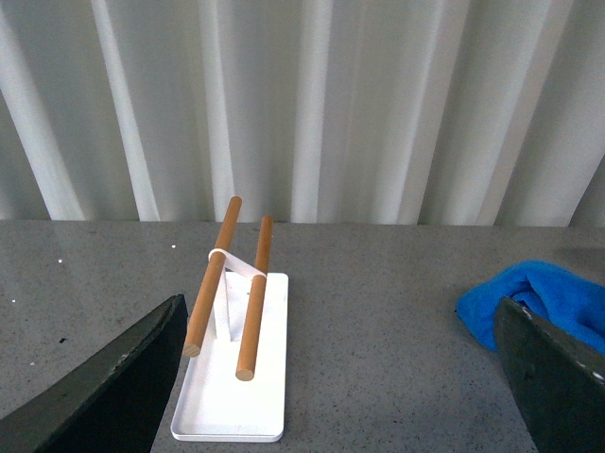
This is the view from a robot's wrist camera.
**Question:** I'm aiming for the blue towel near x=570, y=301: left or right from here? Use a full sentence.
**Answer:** In the photo, the blue towel near x=570, y=301 is found to the right of the gripper.

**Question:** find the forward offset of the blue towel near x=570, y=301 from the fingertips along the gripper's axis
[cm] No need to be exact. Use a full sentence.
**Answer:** The forward distance from the fingertips along the tool axis to the blue towel near x=570, y=301 is 22 cm.

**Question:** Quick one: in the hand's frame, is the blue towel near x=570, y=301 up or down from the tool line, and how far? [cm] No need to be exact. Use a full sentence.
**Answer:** The TCP, moving up or down in the end effector's frame to center on the blue towel near x=570, y=301, needs to go 18 cm down.

